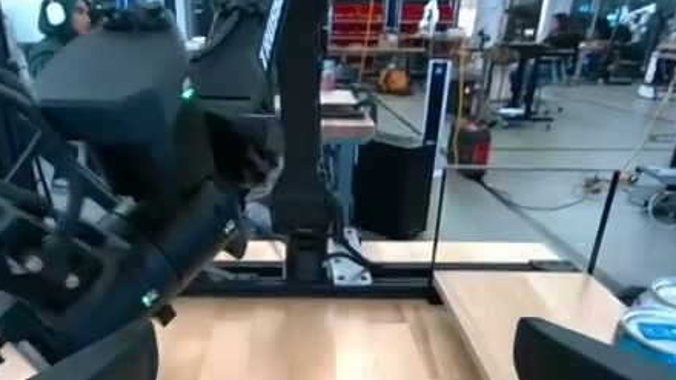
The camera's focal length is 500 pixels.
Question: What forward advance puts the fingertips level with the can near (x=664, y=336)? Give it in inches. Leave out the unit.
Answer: 5.5

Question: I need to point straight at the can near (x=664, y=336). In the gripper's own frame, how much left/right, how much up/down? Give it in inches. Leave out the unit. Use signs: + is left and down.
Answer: [-7.6, 3.0]

